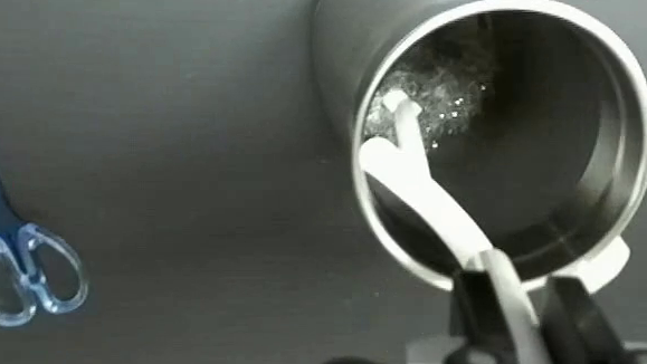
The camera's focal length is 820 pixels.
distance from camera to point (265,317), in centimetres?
49
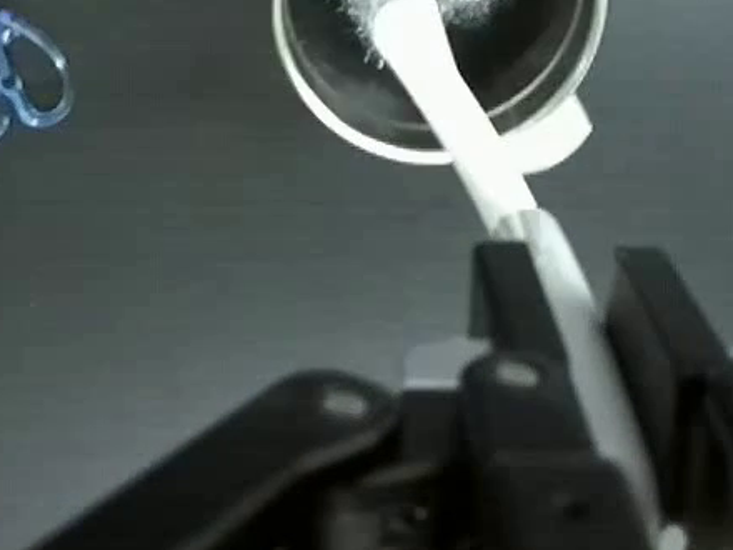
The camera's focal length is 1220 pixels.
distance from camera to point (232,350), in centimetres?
63
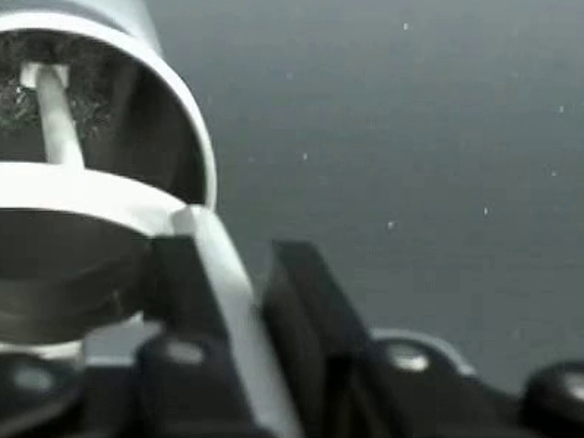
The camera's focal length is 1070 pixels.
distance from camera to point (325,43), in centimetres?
49
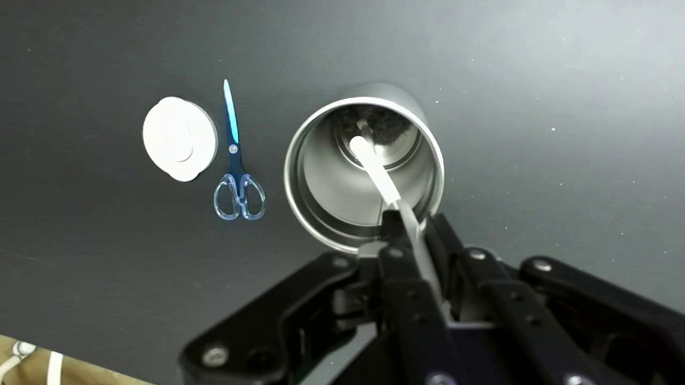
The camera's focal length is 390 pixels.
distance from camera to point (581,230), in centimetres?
43
